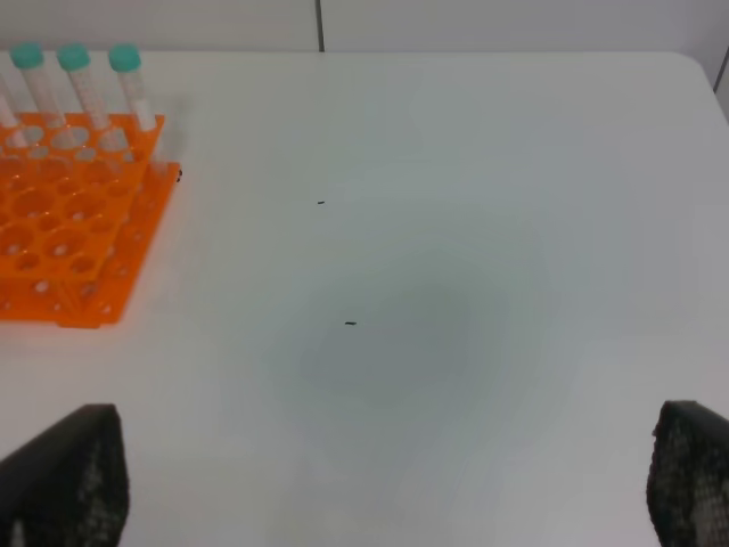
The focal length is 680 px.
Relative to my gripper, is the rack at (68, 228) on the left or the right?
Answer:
left
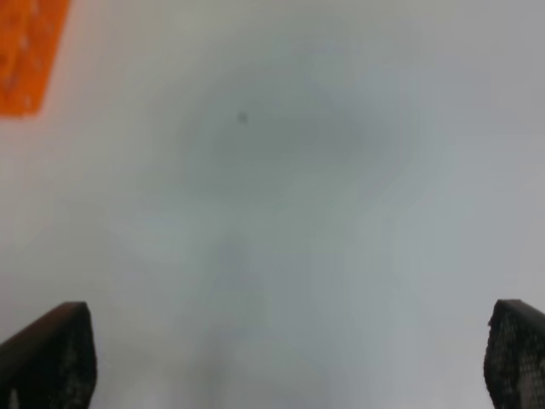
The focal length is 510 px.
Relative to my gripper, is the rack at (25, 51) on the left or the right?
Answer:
left
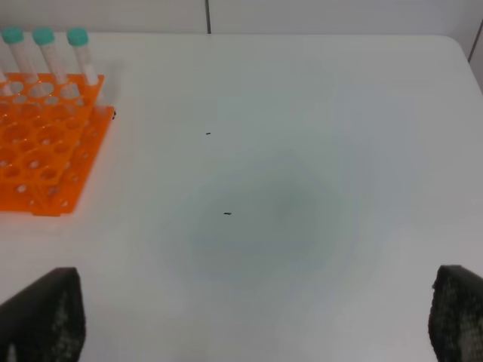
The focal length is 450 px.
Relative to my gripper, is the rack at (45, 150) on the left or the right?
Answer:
left
